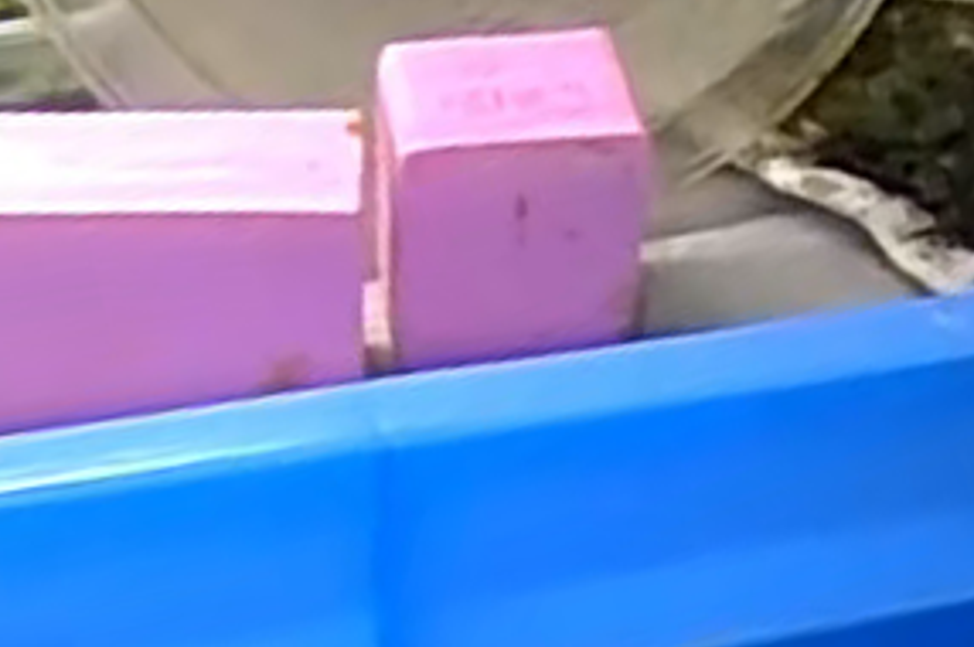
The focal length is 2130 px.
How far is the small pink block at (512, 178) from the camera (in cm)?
47.4
